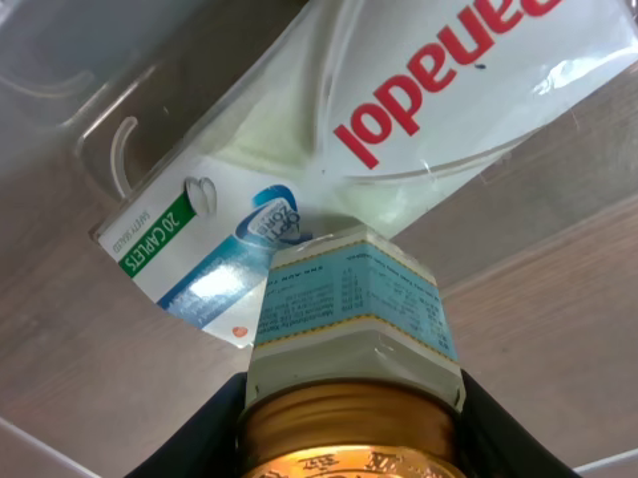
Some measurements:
> camera distance: the spot at 456,170 less than the spot at 201,359? Write 1 for yes and 0 for no.
1
> Need the farther of the spot at 274,117 and the spot at 347,388 from the camera.
The spot at 274,117
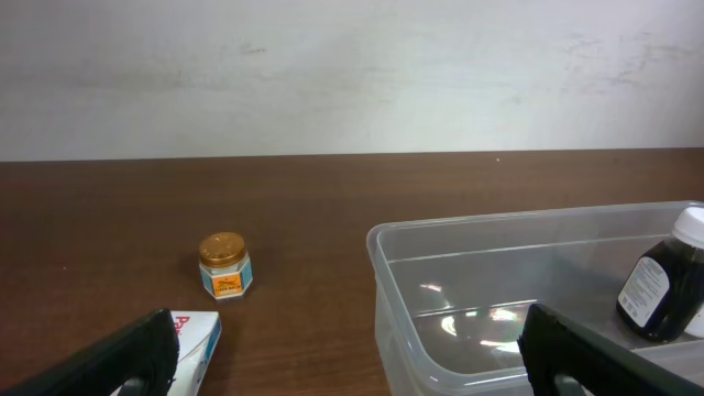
> Need the farther of the spot at 33,120 and the spot at 205,321 from the camera.
The spot at 33,120
